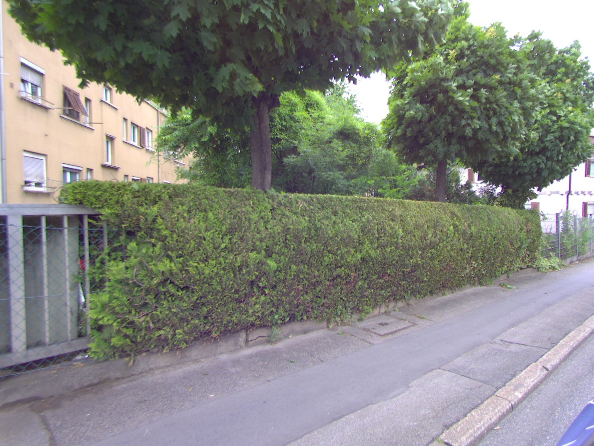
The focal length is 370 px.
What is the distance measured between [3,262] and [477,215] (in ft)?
23.2

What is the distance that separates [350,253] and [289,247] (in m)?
1.01

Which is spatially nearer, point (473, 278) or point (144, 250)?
point (144, 250)

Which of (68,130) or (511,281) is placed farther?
(68,130)

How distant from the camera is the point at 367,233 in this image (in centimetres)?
480

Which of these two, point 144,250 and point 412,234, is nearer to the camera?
point 144,250

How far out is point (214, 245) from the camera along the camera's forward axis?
3383mm

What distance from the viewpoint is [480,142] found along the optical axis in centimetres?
661

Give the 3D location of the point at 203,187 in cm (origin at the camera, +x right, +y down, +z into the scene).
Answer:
(-88, -32, 350)

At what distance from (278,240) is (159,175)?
23542mm

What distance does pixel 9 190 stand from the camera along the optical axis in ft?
38.6

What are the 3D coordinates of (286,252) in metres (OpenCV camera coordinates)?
(-0.10, 0.30, 3.95)

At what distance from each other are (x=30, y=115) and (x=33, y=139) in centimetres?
77

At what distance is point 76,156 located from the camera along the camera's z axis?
1542cm

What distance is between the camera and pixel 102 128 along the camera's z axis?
57.3 ft

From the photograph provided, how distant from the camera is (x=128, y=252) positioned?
305 cm

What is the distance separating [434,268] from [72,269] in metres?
5.03

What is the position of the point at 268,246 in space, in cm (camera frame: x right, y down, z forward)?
(-30, 23, 383)

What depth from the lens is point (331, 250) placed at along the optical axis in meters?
4.42

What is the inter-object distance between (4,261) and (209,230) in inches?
58.5

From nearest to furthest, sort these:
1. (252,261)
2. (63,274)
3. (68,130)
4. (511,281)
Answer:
(63,274) < (252,261) < (511,281) < (68,130)

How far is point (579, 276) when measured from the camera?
922cm

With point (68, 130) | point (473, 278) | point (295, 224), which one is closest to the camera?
point (295, 224)
